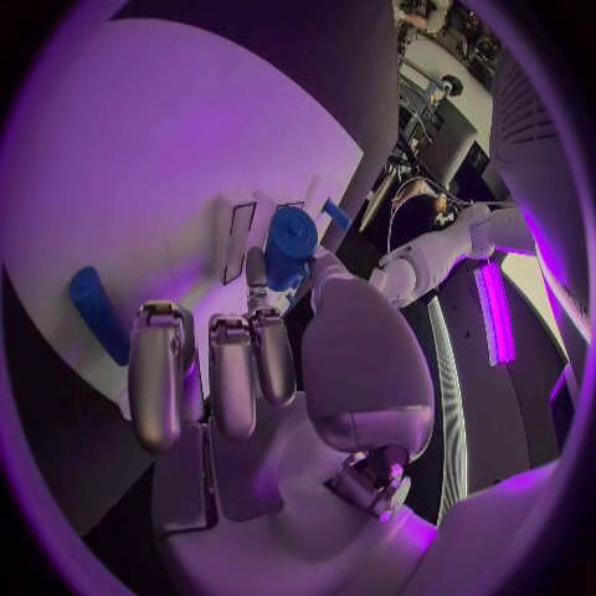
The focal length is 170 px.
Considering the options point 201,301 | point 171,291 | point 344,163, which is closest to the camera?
point 171,291

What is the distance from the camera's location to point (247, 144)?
0.080m

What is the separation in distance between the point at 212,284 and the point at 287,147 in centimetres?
10.6

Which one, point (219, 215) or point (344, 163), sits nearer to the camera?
point (219, 215)

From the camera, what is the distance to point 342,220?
21.9cm

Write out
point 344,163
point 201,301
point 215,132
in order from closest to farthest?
1. point 215,132
2. point 201,301
3. point 344,163

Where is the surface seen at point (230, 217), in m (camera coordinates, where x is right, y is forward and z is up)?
(-0.038, 0.091, 0.038)

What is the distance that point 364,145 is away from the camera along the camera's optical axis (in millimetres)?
230

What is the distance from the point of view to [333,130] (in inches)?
5.40

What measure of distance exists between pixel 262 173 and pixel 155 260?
83 mm

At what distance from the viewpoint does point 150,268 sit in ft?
0.234

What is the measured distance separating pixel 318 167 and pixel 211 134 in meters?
0.129

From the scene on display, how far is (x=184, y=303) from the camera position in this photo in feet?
0.361

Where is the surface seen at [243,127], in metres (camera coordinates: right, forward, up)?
(-0.028, 0.071, 0.075)

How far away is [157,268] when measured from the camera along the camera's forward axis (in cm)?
7.5

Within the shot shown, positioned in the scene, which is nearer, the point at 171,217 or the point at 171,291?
the point at 171,217

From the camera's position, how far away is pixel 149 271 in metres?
0.071

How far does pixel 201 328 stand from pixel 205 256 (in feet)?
0.226

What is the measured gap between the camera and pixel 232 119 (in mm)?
63

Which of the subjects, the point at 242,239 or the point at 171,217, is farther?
the point at 242,239

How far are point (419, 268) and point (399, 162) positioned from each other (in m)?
0.589

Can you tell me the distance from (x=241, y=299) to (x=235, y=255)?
0.082 metres

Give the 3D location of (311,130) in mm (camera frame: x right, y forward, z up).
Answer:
(14, 114, 113)
